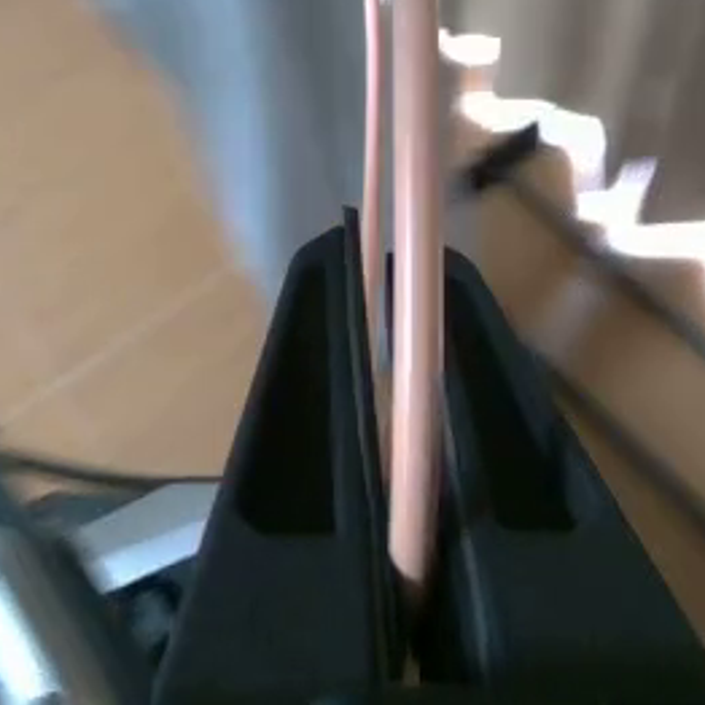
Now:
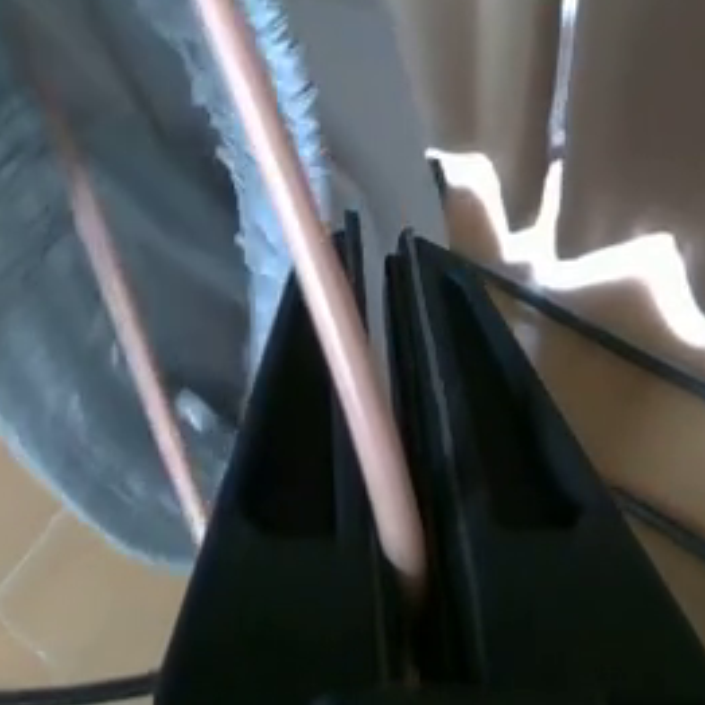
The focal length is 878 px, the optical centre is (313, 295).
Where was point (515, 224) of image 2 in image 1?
[605, 183]
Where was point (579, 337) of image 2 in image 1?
[631, 304]
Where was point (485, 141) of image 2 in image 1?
[591, 95]
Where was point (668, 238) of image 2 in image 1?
out of view
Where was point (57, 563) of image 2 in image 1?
[120, 371]
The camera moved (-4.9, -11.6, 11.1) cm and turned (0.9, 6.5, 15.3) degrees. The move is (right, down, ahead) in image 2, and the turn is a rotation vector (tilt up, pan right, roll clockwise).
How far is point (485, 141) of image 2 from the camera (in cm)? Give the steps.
In image 1: (591, 95)
Lens distortion: small
Corrected for the turn = (591, 95) rotated by (-0.9, -6.5, -15.3) degrees = (427, 63)
Disparity in y = 63 - 141 = -78 px
Pixels from centre = 63 - 295 = -232 px
Depth = (focal length * move down - pixels from centre * move ahead) / disparity = (878 * (-11.6) - (-232) * 11.1) / (-78) = (-10184.8 - (-2575.2)) / (-78) = -7609.6 / (-78) = 97.6 cm
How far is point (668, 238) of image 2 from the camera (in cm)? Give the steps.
In image 1: out of view, so can't triangulate
Depth: about 98.6 cm
